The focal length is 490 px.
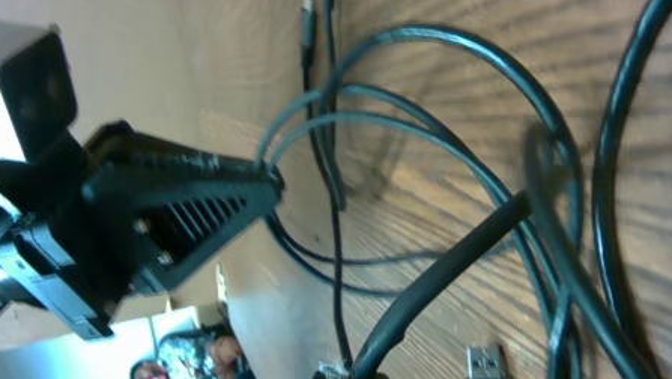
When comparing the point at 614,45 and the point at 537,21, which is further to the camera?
the point at 537,21

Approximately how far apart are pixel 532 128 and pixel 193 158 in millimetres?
147

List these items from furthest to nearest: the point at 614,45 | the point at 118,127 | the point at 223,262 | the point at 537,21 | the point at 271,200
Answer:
the point at 223,262, the point at 118,127, the point at 271,200, the point at 537,21, the point at 614,45

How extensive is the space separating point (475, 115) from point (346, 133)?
0.12 m

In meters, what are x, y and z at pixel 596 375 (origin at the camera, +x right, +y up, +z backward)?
(0.079, -0.056, -0.141)

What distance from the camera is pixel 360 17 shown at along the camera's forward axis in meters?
0.25

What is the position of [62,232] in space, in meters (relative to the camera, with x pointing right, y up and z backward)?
(-0.108, -0.017, -0.198)

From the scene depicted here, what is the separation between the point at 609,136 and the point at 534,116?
2.9 centimetres

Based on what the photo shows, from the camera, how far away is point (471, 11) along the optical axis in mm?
173

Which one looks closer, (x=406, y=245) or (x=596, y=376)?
(x=596, y=376)

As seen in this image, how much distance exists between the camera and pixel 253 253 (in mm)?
611

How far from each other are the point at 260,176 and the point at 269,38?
8.90 inches

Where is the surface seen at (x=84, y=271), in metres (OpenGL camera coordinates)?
(-0.108, -0.036, -0.213)

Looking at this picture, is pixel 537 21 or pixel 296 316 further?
pixel 296 316

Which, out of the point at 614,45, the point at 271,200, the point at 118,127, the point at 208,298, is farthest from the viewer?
the point at 208,298

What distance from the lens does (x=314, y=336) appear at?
0.41 meters

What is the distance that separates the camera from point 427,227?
0.22m

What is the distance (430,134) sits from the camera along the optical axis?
19.8 cm

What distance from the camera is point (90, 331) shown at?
0.22 meters

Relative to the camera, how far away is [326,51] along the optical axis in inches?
11.71

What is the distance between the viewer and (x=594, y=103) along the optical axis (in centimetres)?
13.1
